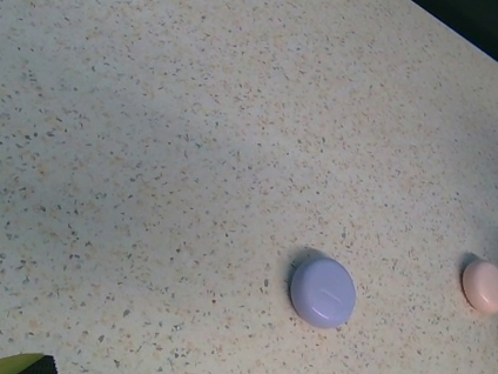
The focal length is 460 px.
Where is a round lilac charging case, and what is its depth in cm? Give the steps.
Position in the image: (323, 291)
Endpoints: (322, 255), (322, 328)
Size in pixels = 328 - 255 = 73 px
Physical size: about 4.9 cm
Depth = focal length * physical size / size in pixels = 460 * 4.9 / 73 = 30.9 cm
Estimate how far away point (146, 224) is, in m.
0.280
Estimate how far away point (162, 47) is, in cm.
33.3
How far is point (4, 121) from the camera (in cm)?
25.7
